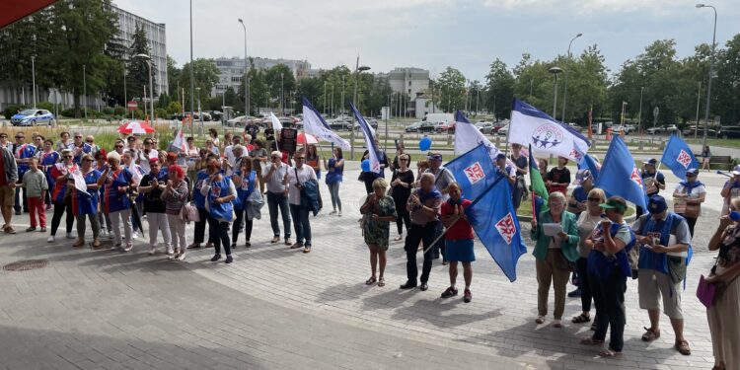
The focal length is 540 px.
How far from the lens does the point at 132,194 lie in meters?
10.2

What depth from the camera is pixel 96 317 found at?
7074 millimetres

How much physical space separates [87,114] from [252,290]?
78.1m

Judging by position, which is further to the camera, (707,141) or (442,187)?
(707,141)

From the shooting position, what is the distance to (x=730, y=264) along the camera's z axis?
5.29m

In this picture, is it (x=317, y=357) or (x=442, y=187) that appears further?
(x=442, y=187)

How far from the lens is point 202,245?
10.9 metres

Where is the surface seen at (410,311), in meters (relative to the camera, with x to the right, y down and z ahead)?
(0.57, 1.76, 7.51)

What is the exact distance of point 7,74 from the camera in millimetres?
75938

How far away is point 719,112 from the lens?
71250mm

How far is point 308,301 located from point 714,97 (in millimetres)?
78577

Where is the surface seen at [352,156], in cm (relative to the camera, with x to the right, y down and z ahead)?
(-98, -162, 3058)

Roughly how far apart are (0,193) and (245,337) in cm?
884

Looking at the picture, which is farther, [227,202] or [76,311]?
[227,202]

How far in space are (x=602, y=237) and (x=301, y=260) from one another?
563 centimetres

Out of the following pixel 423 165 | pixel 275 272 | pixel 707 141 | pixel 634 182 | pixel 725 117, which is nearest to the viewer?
pixel 634 182

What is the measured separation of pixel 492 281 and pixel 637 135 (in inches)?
2856

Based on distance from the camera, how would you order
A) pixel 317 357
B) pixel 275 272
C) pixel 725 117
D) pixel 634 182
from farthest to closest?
pixel 725 117, pixel 275 272, pixel 634 182, pixel 317 357

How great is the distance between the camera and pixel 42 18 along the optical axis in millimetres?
77438

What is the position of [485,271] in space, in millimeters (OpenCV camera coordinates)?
(2045, 1531, 9516)

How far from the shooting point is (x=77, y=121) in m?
59.5

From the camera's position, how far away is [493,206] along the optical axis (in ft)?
25.3

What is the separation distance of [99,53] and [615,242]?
86.5m
